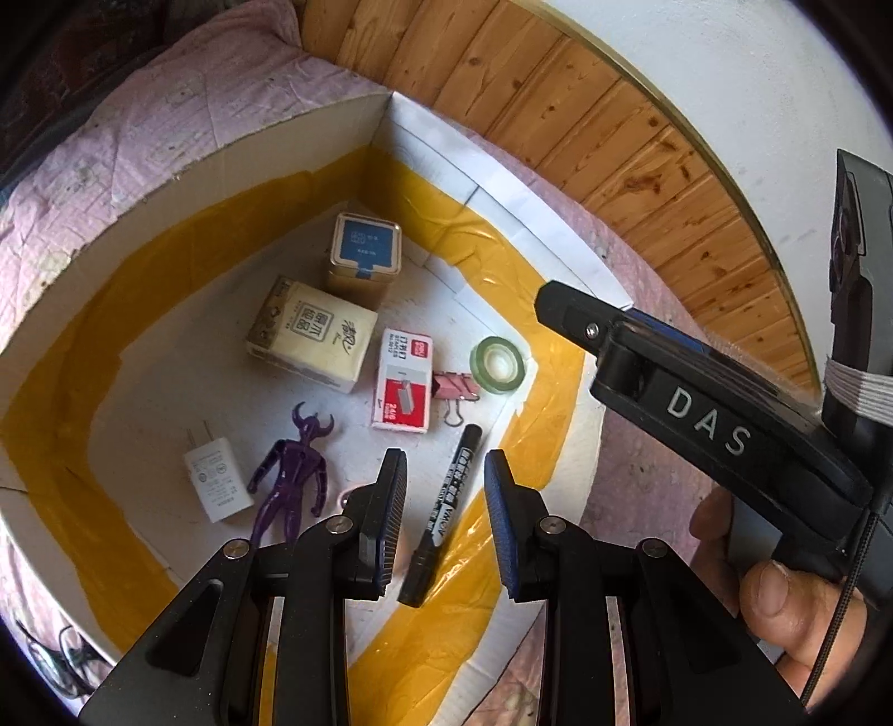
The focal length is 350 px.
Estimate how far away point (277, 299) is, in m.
0.197
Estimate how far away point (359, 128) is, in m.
0.185
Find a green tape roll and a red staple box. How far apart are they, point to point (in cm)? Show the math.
Green tape roll: pixel (498, 366), depth ≈ 28.2 cm
Red staple box: pixel (405, 380), depth ≈ 22.9 cm
Offset across the image ≈ 7.2 cm
Depth offset = 28.2 − 22.9 = 5.3 cm
Straight-line distance = √(offset across the image² + depth offset²) = √(7.2² + 5.3²) = 8.9 cm
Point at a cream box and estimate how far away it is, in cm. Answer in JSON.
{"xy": [313, 335], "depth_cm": 19.9}
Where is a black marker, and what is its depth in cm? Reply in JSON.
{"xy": [444, 511], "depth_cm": 20.3}
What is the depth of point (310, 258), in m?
0.241
